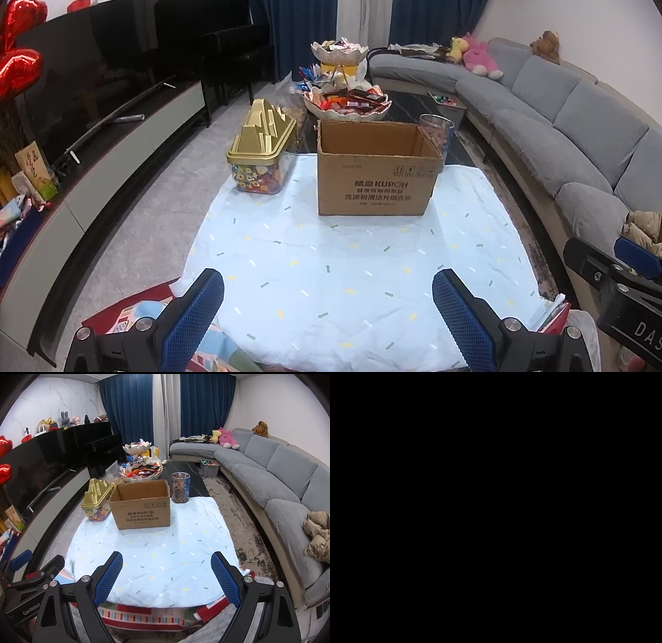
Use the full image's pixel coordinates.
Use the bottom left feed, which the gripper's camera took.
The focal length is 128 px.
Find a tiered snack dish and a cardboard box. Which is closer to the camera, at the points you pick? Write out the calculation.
Tiered snack dish: at (142, 473), depth: about 73.0 cm
Cardboard box: at (142, 506), depth: about 46.5 cm
Comparison: 46.5 < 73.0
Closer to the camera: cardboard box
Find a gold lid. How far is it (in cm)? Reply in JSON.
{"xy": [97, 502], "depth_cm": 53.4}
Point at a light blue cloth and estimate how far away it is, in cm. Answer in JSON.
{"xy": [152, 552], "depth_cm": 45.3}
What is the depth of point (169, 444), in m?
2.38
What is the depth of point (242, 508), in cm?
124.8
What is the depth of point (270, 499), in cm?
73.5
